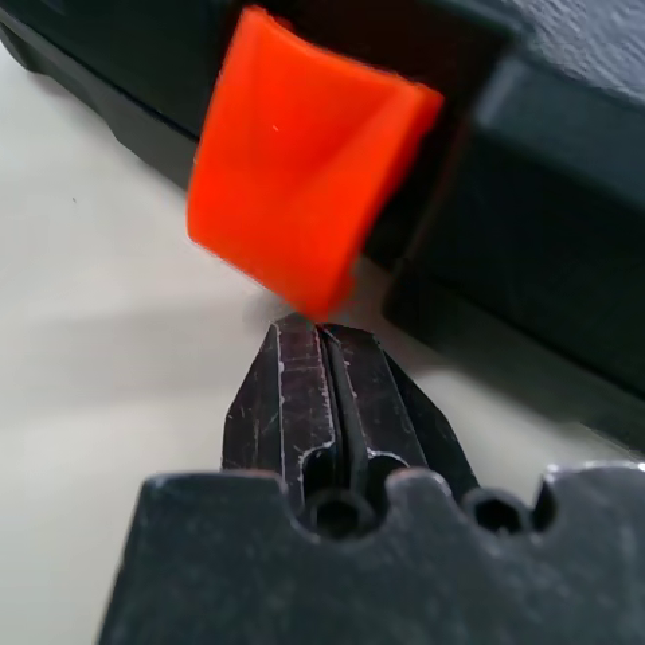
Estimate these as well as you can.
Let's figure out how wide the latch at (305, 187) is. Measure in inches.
The real-world width of the latch at (305, 187) is close to 1.1 in.
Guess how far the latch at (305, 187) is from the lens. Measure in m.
The latch at (305, 187) sits 0.076 m from the camera.
